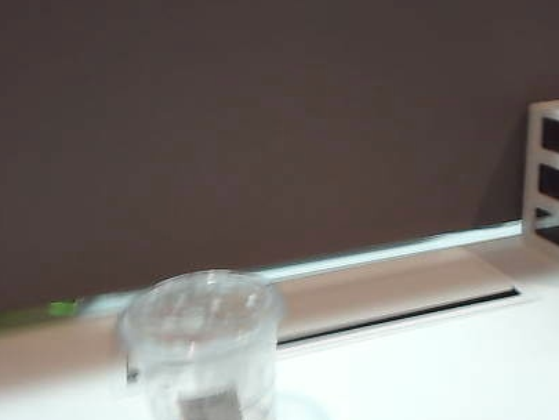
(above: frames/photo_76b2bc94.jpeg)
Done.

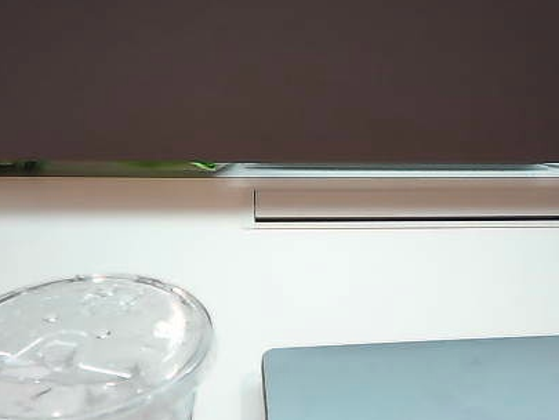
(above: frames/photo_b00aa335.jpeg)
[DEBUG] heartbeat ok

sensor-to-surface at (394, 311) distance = 46.8cm
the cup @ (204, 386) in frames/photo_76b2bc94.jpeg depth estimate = 33.0cm
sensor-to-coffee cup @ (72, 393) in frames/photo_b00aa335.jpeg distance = 19.8cm
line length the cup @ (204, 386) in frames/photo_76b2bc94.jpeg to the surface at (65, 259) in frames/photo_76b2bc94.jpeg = 32.2cm
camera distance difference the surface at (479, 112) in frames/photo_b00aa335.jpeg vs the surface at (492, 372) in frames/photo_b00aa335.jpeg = 35.5cm
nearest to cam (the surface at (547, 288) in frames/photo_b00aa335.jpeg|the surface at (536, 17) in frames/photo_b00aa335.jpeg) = The surface at (547, 288) in frames/photo_b00aa335.jpeg
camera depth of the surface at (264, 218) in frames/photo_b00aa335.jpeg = 63.1cm
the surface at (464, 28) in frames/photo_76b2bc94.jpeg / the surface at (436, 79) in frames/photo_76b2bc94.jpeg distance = 5.5cm
